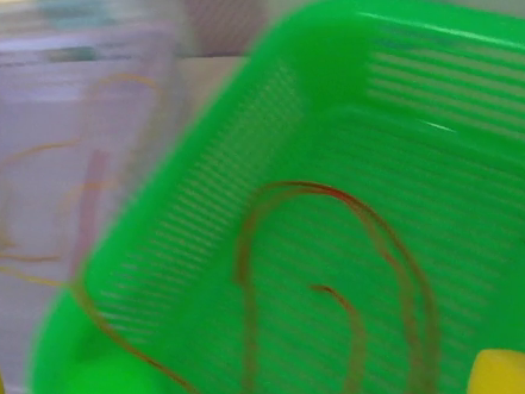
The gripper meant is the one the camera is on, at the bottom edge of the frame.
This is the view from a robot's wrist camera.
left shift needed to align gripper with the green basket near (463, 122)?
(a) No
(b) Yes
(a) No
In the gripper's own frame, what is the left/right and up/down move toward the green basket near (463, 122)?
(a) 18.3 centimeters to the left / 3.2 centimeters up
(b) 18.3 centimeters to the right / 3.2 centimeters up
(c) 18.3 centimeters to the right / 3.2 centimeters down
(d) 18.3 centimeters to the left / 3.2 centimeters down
(c) 18.3 centimeters to the right / 3.2 centimeters down
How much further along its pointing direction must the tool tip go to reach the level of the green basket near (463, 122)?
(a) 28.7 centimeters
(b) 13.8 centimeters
(a) 28.7 centimeters
